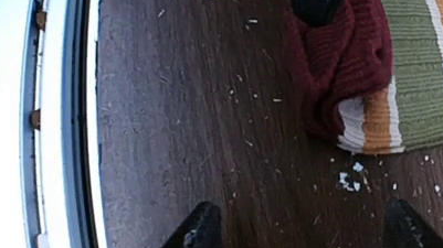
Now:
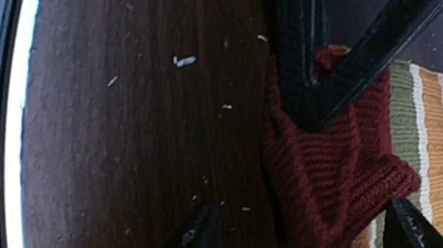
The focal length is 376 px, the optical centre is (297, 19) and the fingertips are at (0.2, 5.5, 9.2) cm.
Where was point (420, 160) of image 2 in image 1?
[441, 54]
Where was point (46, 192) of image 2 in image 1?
[115, 97]
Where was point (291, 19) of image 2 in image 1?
out of view
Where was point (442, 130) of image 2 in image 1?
out of view
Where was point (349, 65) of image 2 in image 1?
out of view
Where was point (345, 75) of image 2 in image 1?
out of view
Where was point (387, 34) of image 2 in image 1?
out of view
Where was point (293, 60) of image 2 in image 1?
out of view
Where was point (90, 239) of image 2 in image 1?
[148, 130]
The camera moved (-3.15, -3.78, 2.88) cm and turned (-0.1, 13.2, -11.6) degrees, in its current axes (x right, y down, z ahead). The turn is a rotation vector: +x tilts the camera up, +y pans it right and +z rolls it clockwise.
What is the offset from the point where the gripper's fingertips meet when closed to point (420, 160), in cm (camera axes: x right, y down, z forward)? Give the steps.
Match in image 1: (441, 54)
Lens distortion: too large to triangulate
Estimated depth ≈ 15.6 cm
Right of the camera ≈ 5.6 cm
Down from the camera ≈ 6.4 cm
From the fingertips = (right, down, depth) - fingertips = (5.6, 6.4, 15.6) - (0.2, 5.5, 9.2) = (5.4, 0.9, 6.4) cm
Between the fingers? no
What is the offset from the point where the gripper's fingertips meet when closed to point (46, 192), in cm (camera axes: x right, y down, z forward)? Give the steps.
Match in image 1: (115, 97)
Lens distortion: too large to triangulate
Estimated depth ≈ 8.4 cm
Right of the camera ≈ -7.3 cm
Down from the camera ≈ 5.0 cm
From the fingertips = (right, down, depth) - fingertips = (-7.3, 5.0, 8.4) - (0.2, 5.5, 9.2) = (-7.5, -0.5, -0.8) cm
Between the fingers? no
